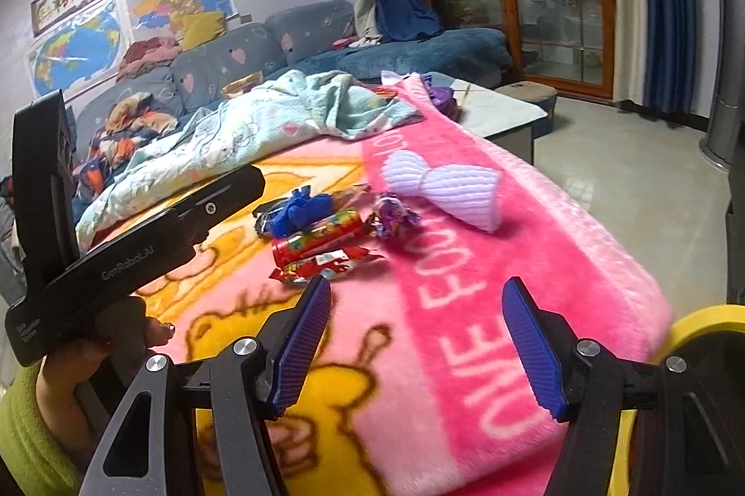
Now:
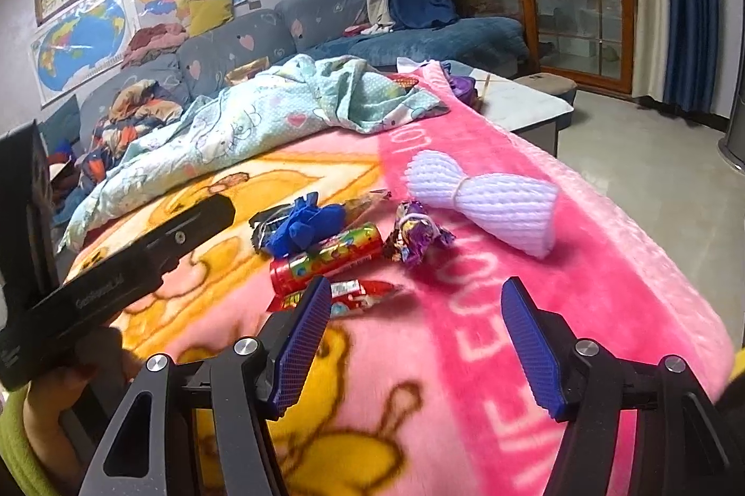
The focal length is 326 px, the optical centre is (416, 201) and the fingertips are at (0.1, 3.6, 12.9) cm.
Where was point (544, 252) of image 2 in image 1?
[493, 227]
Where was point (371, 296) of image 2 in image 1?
[352, 260]
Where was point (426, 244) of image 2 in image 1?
[395, 220]
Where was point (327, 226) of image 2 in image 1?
[318, 211]
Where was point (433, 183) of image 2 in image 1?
[403, 175]
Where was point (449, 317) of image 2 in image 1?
[414, 277]
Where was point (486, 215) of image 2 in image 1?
[443, 197]
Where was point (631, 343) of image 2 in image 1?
[566, 295]
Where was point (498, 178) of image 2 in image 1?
[453, 168]
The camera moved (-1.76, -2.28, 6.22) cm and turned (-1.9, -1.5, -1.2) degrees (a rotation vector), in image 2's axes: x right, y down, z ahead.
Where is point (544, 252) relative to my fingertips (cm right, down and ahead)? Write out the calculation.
In image 1: (493, 227)
Lens distortion: too large to triangulate
Depth by eye ≈ 22.3 cm
Right of the camera ≈ 9.3 cm
Down from the camera ≈ 3.7 cm
Offset = (right, down, depth) − fingertips = (9.3, 3.7, 22.3) − (0.1, 3.6, 12.9) = (9.2, 0.1, 9.4) cm
Between the fingers? no
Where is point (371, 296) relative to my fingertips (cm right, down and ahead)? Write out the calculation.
In image 1: (352, 260)
Lens distortion: small
With the camera's turn undone = (352, 260) rotated by (1.9, 1.5, 1.2) degrees = (360, 247)
Parallax in y = 247 − 296 = -49 px
Pixels from centre = 247 − 201 = 46 px
Depth = (focal length × move down − pixels from centre × move ahead) ÷ parallax = (326 × (-2.28) − 46 × 6.22) ÷ (-49) = (-743.28 − 286.12) ÷ (-49) = -1029.4 ÷ (-49) = 21.0 cm
Right of the camera ≈ -3.0 cm
Down from the camera ≈ 6.4 cm
Offset = (right, down, depth) − fingertips = (-3.0, 6.4, 21.0) − (0.1, 3.6, 12.9) = (-3.1, 2.8, 8.1) cm
Between the fingers? no
